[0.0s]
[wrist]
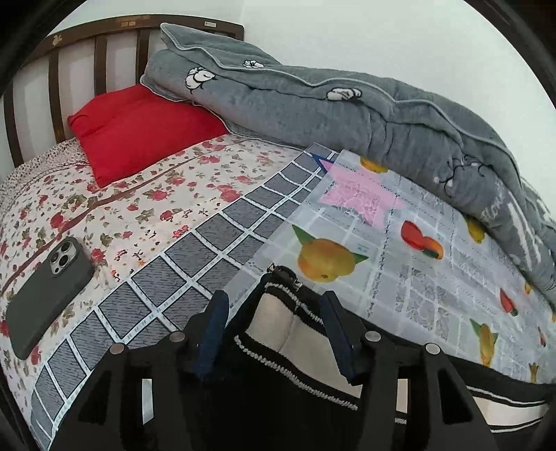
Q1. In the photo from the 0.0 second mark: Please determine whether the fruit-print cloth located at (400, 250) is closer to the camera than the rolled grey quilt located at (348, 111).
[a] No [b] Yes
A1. [b] Yes

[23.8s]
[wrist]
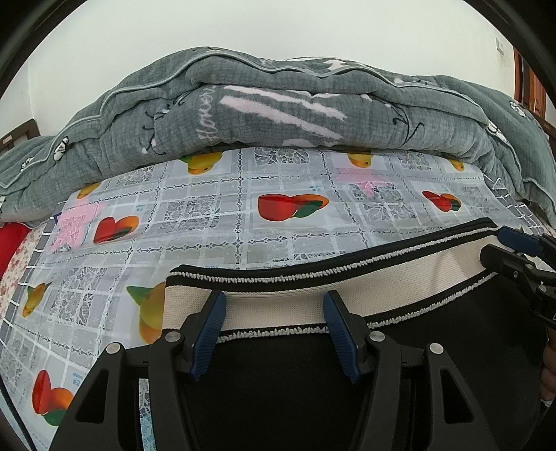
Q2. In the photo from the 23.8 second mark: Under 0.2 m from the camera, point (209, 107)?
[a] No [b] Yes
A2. [a] No

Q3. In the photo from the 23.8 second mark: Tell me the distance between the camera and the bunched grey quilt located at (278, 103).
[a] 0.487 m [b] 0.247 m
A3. [b] 0.247 m

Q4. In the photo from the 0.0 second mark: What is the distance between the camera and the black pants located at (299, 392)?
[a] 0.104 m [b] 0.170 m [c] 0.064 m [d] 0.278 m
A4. [a] 0.104 m

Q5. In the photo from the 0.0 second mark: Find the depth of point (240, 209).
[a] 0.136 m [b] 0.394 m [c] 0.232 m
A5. [c] 0.232 m

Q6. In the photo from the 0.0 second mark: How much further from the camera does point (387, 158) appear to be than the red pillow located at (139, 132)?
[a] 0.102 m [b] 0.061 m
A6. [b] 0.061 m

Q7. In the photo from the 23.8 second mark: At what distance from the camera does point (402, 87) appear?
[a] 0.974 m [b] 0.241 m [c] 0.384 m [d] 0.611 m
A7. [b] 0.241 m

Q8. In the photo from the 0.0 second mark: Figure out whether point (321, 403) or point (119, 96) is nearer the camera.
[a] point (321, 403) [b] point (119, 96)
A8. [a] point (321, 403)

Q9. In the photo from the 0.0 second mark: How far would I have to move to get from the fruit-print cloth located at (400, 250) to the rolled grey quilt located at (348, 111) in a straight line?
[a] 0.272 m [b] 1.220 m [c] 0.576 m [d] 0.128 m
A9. [a] 0.272 m

